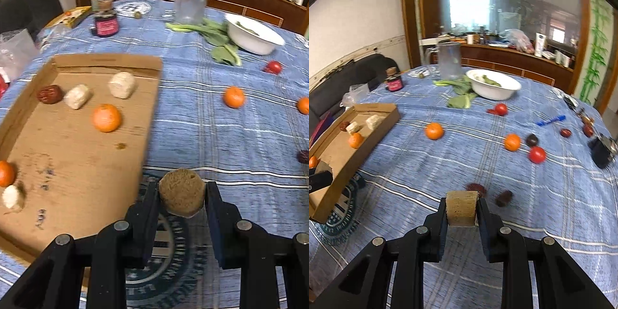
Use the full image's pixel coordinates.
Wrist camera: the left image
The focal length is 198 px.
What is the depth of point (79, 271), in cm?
5.7
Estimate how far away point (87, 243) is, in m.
0.07
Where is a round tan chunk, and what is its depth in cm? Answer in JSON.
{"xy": [181, 196], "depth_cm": 10.5}
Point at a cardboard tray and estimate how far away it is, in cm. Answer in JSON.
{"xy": [68, 163], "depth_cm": 20.2}
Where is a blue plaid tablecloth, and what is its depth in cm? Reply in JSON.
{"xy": [216, 137], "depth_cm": 25.0}
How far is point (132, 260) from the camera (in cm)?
6.2
